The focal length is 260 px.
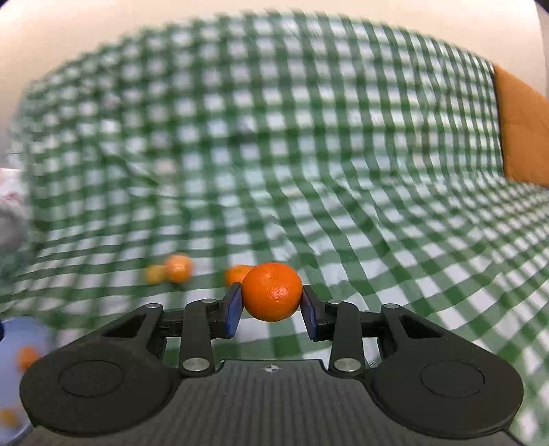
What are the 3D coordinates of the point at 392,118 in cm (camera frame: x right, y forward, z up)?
(28.6, 52.2, 26.7)

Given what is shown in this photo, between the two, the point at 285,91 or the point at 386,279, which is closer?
the point at 386,279

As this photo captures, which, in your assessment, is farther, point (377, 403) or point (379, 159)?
point (379, 159)

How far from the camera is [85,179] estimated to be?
45.2cm

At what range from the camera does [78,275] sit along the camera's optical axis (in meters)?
0.32

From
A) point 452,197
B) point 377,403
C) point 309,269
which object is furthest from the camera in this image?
point 452,197

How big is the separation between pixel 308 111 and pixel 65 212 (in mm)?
591

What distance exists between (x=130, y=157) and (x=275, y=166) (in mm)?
312

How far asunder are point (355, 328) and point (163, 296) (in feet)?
0.92

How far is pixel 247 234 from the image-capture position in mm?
404

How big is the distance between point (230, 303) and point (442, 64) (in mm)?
807

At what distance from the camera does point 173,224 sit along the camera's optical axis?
0.44m

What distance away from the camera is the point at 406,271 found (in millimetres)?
301

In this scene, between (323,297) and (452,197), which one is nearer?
(323,297)

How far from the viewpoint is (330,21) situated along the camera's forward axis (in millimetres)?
450

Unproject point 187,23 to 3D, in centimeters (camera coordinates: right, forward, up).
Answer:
(-19.1, 41.2, 46.4)

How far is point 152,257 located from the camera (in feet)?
1.19

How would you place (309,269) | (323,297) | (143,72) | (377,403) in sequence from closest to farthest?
(377,403) < (323,297) < (309,269) < (143,72)

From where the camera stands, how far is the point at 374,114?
1.694 feet

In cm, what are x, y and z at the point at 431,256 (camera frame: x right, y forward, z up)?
(23.1, 32.0, -3.9)

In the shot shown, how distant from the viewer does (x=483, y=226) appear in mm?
372

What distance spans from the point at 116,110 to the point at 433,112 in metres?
0.77

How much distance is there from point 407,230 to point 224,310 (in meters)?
0.37
